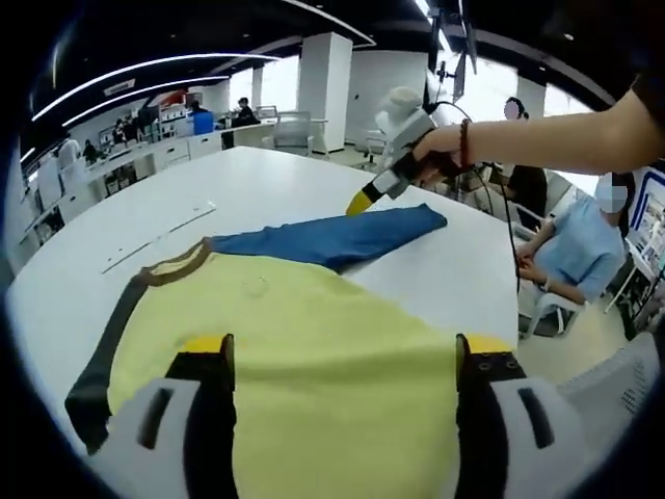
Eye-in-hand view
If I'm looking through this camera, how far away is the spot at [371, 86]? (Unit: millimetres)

3945 mm

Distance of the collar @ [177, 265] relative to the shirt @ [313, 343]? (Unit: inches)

9.0 in

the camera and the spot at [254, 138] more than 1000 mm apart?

Yes

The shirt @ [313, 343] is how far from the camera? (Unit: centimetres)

19.1 cm

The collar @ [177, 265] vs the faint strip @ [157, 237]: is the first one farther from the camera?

No

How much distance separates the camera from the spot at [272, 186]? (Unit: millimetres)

510 mm

